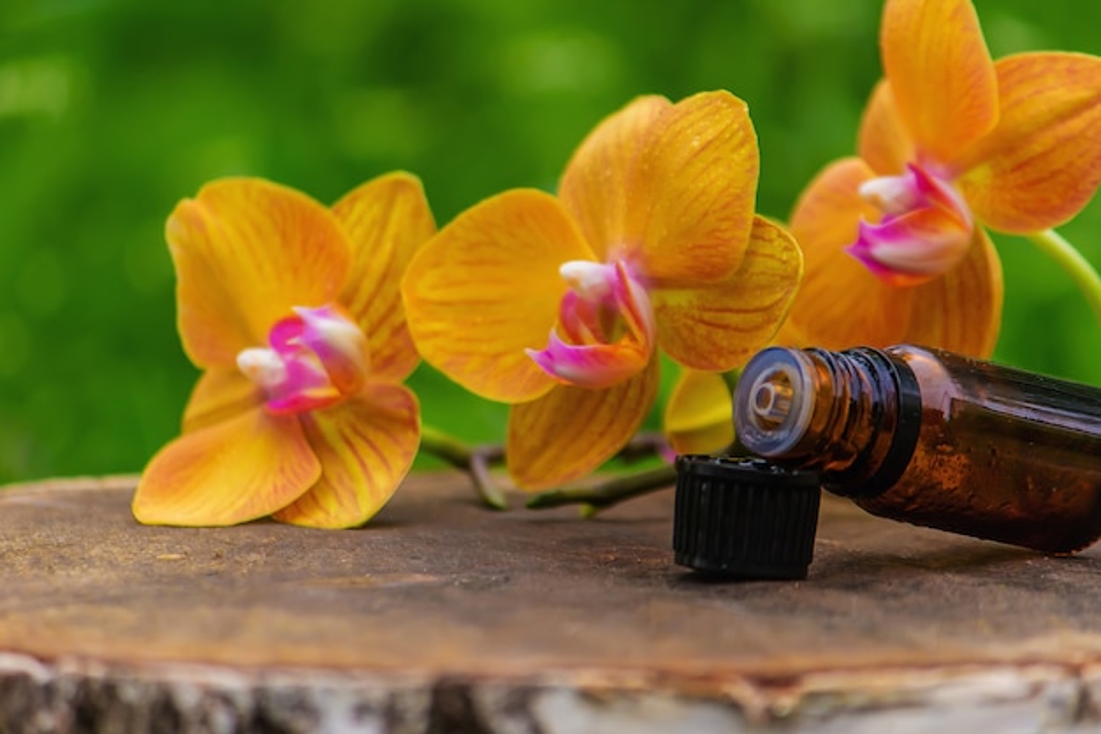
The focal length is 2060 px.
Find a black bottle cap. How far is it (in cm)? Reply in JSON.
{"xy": [744, 518], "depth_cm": 29.7}
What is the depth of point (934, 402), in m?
0.31
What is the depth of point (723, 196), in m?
0.32
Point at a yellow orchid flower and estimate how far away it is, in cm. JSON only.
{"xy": [607, 282], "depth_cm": 33.0}
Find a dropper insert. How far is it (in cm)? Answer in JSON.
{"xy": [774, 402], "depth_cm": 29.5}
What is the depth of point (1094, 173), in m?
0.34
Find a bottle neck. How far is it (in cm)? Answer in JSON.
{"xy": [831, 414], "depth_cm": 29.5}
